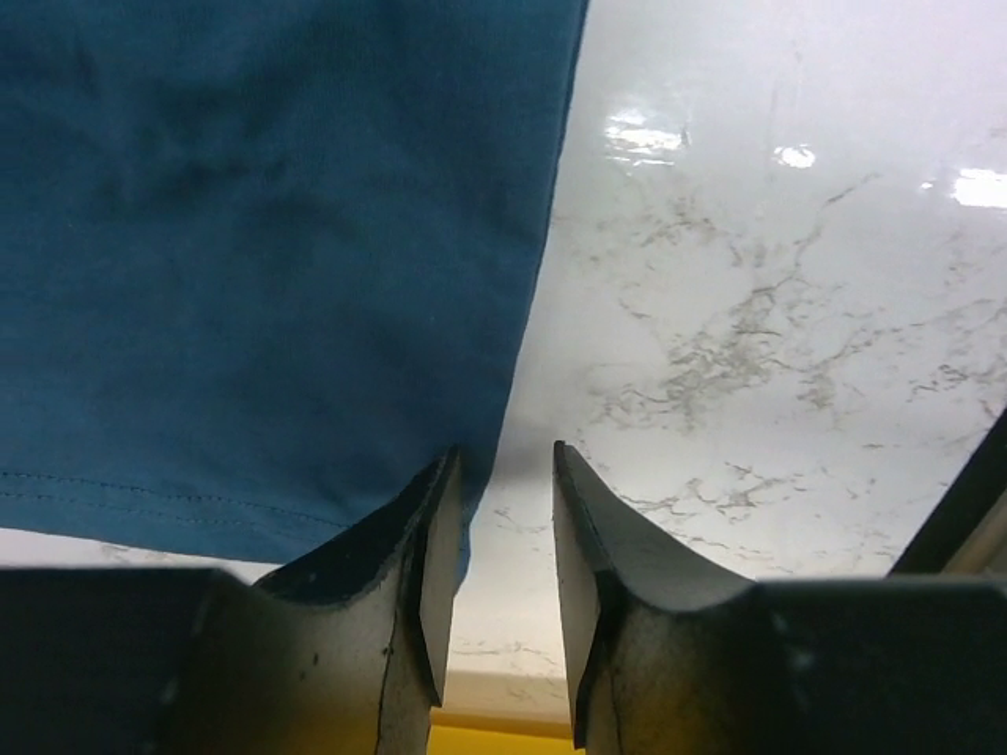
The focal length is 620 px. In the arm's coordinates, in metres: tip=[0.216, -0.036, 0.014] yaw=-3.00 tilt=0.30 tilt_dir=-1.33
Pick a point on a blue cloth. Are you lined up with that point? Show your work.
Blue cloth: at (274, 208)
Where the gripper would land: (506, 442)
Error right in the image ≈ -0.045 m
Error up in the image ≈ 0.059 m
Image right, in the arm's axes = (cos(yaw), sin(yaw)) = (cos(-3.00), sin(-3.00)) = (-0.990, -0.141)
Image up, in the arm's axes = (-sin(yaw), cos(yaw)) = (0.141, -0.990)
Move = error right · image right + error up · image up = -0.045 · (-0.990, -0.141) + 0.059 · (0.141, -0.990) = (0.053, -0.052) m
Target = tip + move = (0.216, -0.036) + (0.053, -0.052) = (0.269, -0.088) m
Length of the move = √(0.053² + (-0.052)²) = 0.074 m
Lined up (within 0.02 m)? 0.074 ≥ 0.02, so no
